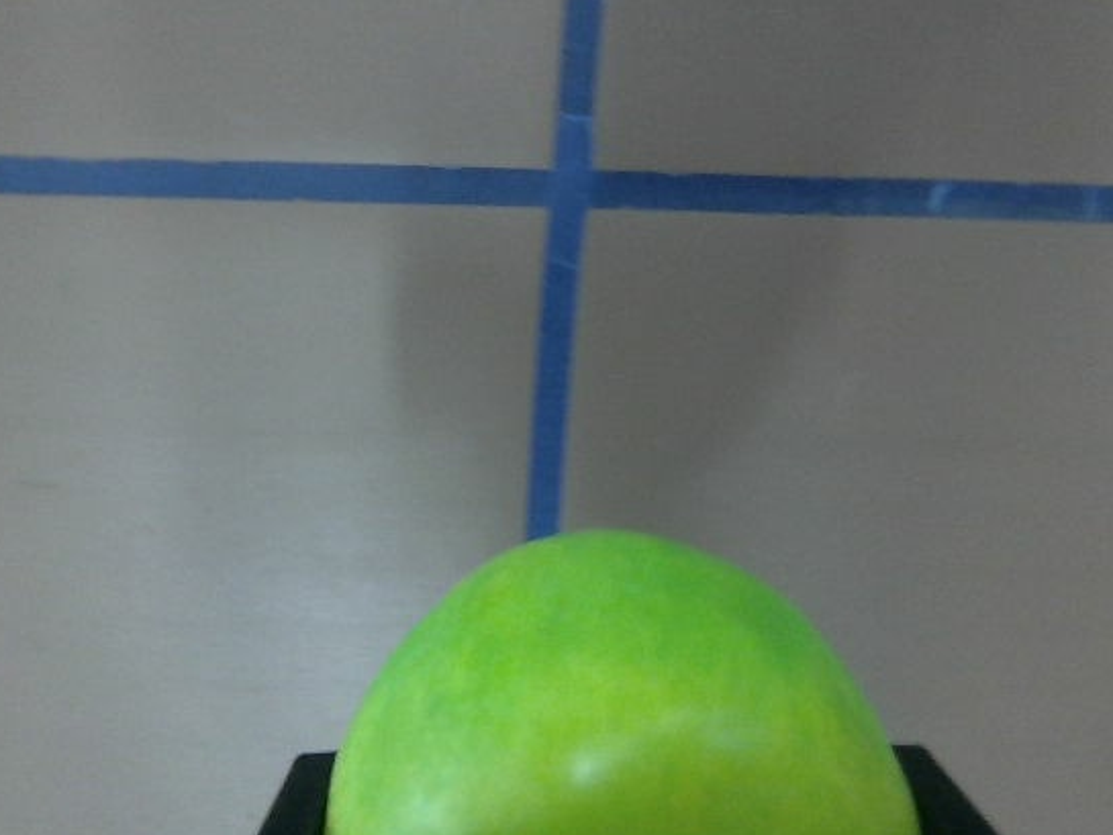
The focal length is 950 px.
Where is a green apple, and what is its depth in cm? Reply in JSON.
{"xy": [615, 735], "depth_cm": 14.6}
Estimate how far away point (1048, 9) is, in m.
0.245
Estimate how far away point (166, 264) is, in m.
0.256
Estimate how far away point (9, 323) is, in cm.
25.8
